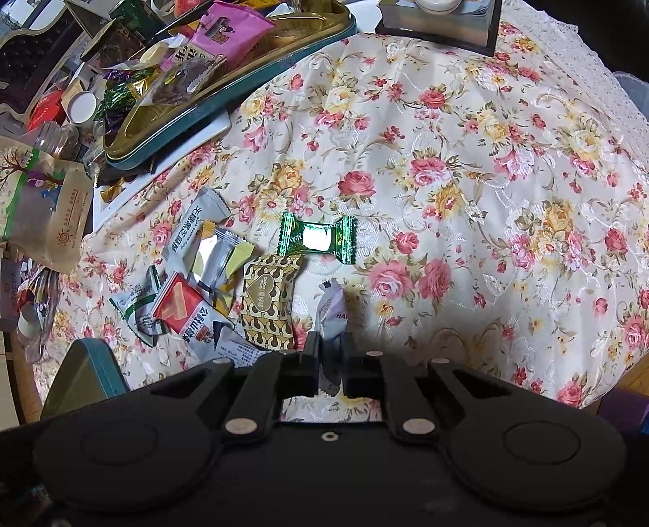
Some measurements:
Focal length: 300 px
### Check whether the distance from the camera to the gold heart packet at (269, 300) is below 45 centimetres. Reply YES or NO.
YES

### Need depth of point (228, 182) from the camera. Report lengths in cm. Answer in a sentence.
Point (228, 182) has a depth from the camera of 25.6 centimetres.

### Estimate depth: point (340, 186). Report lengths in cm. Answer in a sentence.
Point (340, 186) appears at a camera distance of 22.0 centimetres.

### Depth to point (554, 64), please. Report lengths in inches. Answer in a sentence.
The distance between the lens and point (554, 64) is 7.4 inches.

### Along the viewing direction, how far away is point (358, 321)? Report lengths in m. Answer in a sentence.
Measured from the camera, point (358, 321) is 0.203 metres away.

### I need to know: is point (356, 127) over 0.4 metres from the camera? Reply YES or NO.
NO

